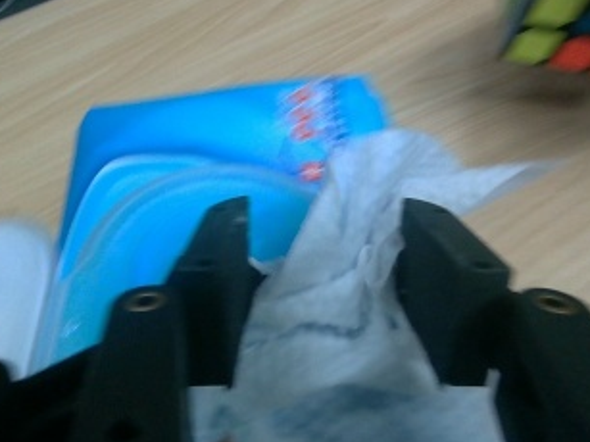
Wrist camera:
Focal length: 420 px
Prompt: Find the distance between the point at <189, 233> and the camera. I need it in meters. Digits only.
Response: 0.126

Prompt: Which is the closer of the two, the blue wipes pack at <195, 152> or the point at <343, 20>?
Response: blue wipes pack at <195, 152>

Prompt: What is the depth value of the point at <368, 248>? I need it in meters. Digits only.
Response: 0.113

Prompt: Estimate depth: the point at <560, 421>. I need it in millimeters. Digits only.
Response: 54

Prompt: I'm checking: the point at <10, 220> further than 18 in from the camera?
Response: Nope.

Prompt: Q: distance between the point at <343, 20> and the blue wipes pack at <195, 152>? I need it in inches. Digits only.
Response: 7.4

